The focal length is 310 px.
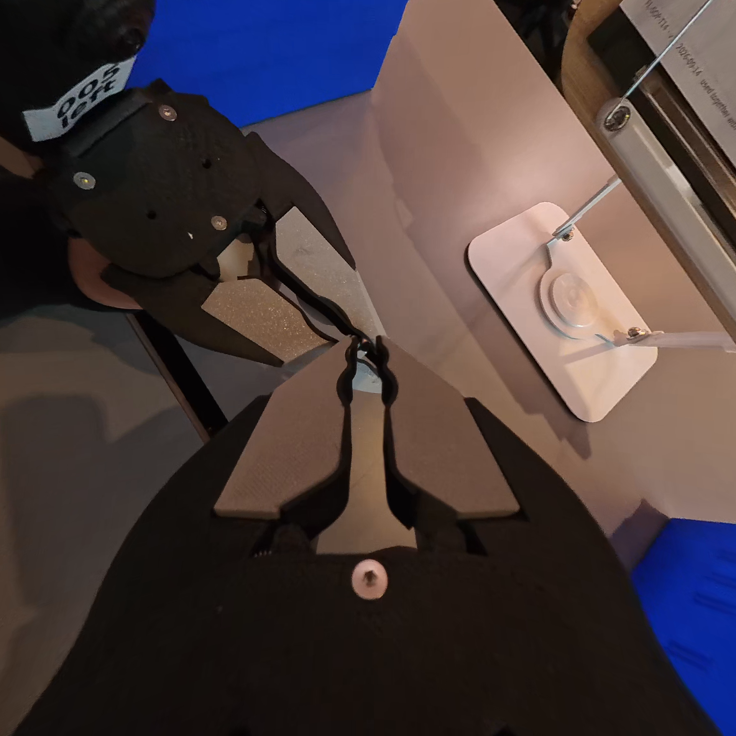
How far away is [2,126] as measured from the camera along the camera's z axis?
0.093 meters

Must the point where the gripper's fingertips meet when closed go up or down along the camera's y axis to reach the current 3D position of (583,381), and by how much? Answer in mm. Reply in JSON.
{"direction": "down", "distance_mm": 29}

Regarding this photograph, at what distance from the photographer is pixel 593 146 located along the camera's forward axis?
42.5 centimetres

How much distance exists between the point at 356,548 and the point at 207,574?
20.2 cm

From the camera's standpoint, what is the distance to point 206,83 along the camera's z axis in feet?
0.747

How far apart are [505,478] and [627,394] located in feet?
1.206

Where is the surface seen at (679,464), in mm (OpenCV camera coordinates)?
(337, 104, 335)

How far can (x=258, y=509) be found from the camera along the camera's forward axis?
6.4 cm

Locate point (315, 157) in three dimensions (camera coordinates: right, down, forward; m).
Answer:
(-0.050, -0.203, 0.298)

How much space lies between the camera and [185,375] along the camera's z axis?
0.736ft

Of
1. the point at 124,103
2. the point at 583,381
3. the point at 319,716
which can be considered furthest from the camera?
the point at 583,381

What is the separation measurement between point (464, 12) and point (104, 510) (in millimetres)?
676

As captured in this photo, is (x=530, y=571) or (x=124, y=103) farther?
(x=124, y=103)

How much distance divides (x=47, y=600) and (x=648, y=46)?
1.510 feet

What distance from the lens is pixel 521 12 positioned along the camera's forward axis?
1.654 meters

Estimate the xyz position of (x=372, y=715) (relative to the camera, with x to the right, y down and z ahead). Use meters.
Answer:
(0.001, 0.042, 0.037)

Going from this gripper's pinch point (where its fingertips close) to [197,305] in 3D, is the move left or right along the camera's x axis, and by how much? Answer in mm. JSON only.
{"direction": "left", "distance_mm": 69}

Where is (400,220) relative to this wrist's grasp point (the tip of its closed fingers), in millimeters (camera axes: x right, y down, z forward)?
(33, -132, 155)

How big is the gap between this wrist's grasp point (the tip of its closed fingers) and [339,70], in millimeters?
297

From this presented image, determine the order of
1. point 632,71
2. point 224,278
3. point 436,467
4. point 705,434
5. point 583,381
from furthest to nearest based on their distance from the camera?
1. point 705,434
2. point 583,381
3. point 632,71
4. point 224,278
5. point 436,467

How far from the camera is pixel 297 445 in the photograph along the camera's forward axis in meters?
0.079

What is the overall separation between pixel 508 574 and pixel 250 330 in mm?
123

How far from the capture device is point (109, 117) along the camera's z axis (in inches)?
4.30

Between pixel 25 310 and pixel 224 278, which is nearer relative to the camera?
pixel 224 278

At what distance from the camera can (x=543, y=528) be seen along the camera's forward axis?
61 mm

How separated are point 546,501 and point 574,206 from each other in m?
0.450
